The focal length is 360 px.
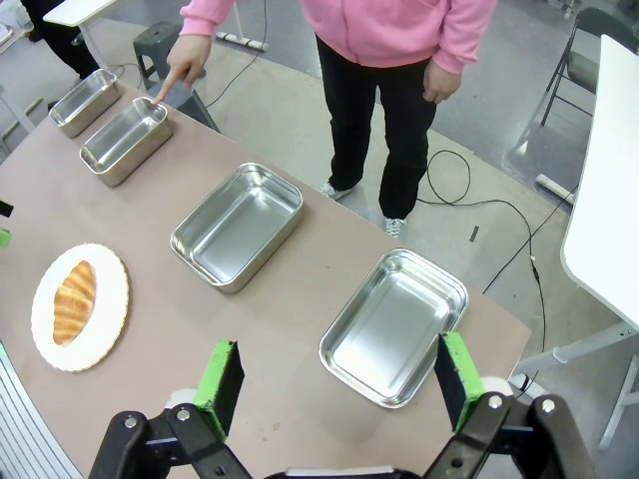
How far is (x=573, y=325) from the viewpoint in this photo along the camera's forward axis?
1295 mm

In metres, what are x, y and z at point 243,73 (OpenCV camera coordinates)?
(-0.512, -1.151, 2.163)

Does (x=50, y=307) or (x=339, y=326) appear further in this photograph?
(x=50, y=307)

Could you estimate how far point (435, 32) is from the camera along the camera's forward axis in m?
0.612

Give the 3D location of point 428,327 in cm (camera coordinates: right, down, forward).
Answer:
(14.8, 11.1, 46.7)

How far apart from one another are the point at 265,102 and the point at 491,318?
1907 millimetres

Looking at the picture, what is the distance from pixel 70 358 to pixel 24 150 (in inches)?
25.25

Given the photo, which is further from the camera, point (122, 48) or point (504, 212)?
point (122, 48)

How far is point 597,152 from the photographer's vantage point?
23.76 inches

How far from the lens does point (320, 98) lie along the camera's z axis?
1.984 meters

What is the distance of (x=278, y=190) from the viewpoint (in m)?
0.543

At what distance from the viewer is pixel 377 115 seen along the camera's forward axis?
189.6 cm

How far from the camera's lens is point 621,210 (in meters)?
0.538

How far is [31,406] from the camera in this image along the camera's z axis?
1.401 feet

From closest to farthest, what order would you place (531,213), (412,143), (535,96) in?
(412,143) < (531,213) < (535,96)

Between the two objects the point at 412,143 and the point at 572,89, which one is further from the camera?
the point at 572,89

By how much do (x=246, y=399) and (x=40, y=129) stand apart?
900mm

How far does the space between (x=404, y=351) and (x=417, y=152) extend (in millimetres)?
824

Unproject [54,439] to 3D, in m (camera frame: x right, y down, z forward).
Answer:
(-0.431, 0.313, 0.405)

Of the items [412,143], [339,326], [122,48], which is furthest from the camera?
[122,48]

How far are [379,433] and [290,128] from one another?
174.6 cm

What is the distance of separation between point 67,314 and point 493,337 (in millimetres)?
640

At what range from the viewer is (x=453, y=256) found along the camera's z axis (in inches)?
58.62
